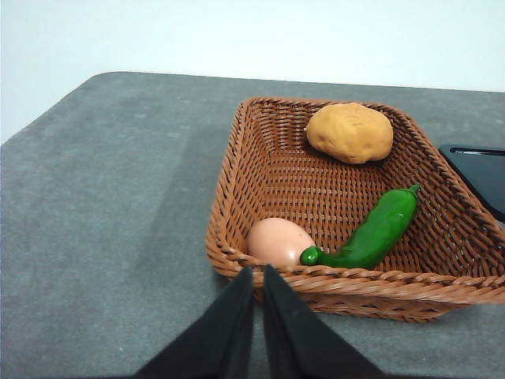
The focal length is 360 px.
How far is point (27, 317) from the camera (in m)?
0.233
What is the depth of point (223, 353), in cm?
7.3
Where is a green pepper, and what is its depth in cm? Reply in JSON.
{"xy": [374, 238], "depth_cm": 26.6}
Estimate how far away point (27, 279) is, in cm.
25.8
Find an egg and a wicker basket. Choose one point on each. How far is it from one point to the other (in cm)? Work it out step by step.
Egg: at (278, 241), depth ≈ 24.1 cm
Wicker basket: at (446, 266), depth ≈ 26.1 cm
Difference across the image ≈ 12.4 cm
Depth difference = 26.1 - 24.1 = 2.0 cm
Straight-line distance = sqrt(difference across the image^2 + depth difference^2) = sqrt(12.4^2 + 2.0^2) = 12.6 cm
